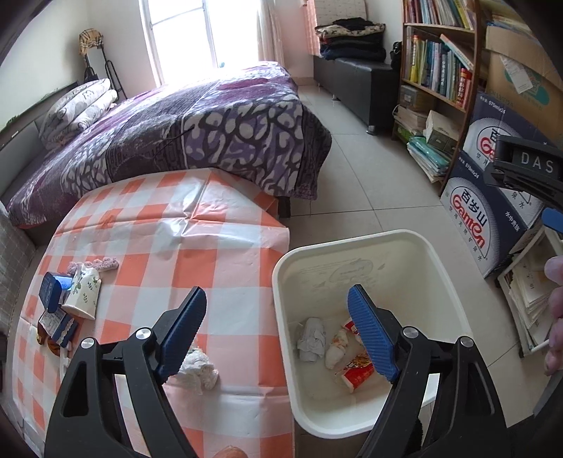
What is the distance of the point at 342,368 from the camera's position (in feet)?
1.189

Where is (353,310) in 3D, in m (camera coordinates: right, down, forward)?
(0.041, 0.041, 0.106)

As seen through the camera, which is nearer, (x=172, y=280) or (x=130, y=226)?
(x=172, y=280)

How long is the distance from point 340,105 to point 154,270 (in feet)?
5.516

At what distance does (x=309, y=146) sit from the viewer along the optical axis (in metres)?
0.477

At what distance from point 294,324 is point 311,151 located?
1.283 feet

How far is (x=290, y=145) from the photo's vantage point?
0.437 m

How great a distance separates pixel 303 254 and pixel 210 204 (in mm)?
186

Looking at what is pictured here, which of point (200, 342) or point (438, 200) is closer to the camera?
point (200, 342)

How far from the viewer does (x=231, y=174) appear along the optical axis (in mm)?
479

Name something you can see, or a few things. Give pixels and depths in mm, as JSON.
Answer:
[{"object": "white bin", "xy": [436, 267], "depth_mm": 230}, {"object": "checkered table", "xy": [218, 246], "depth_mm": 279}]

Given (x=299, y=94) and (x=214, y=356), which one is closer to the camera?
(x=214, y=356)

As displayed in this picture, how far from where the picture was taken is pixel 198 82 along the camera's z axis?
85.6 cm

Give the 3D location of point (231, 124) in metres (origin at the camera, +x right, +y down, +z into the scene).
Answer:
(-0.100, -0.239, 0.425)

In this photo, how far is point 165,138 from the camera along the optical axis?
43.3 centimetres

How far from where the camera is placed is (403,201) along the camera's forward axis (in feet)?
2.236

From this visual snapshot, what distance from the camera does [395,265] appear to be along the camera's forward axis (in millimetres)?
309

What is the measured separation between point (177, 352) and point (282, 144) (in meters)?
0.427
